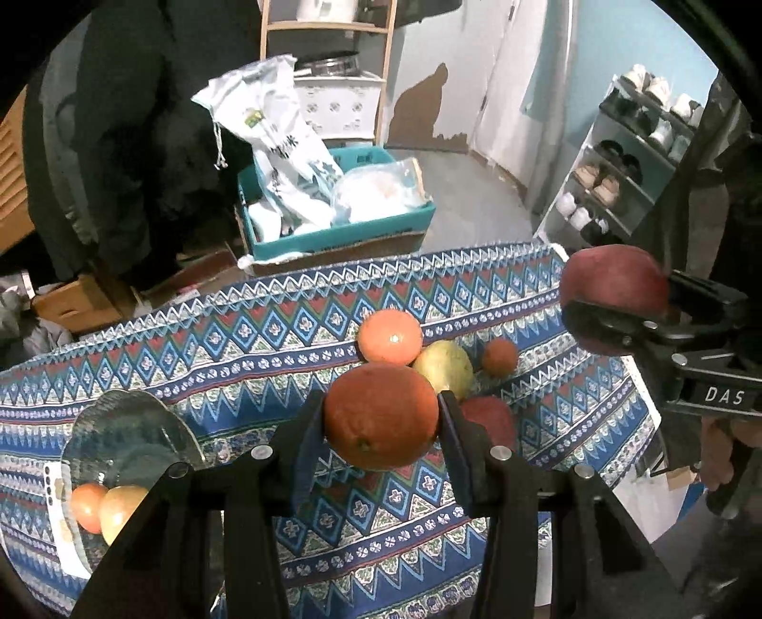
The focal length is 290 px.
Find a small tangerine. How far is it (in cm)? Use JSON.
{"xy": [499, 357], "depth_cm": 32.0}
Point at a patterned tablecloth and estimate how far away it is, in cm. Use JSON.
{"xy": [237, 361], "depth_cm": 27.7}
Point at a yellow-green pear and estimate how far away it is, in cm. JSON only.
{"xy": [445, 366], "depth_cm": 27.5}
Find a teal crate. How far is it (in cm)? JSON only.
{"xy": [343, 234], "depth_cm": 47.3}
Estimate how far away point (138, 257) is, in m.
0.40
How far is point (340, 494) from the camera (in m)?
0.23
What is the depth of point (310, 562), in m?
0.18
